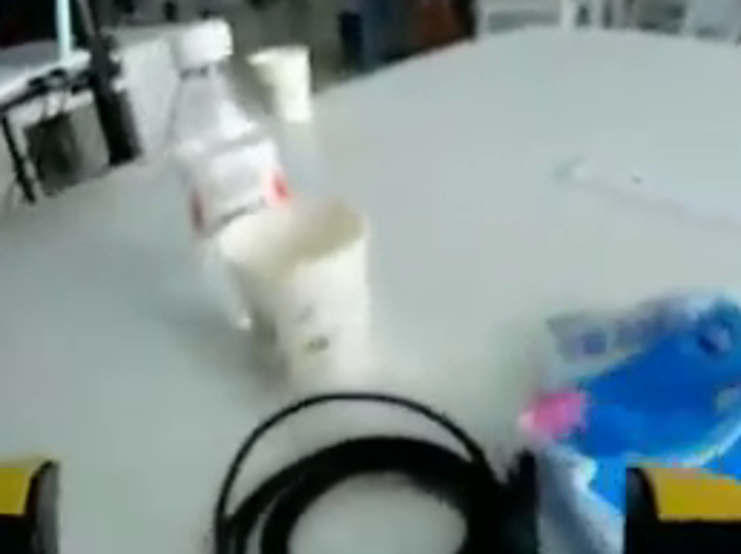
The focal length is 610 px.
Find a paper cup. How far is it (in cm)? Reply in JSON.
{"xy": [314, 236], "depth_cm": 31.4}
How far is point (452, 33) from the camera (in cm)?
338.6
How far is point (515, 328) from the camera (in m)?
0.32
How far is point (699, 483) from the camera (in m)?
0.08
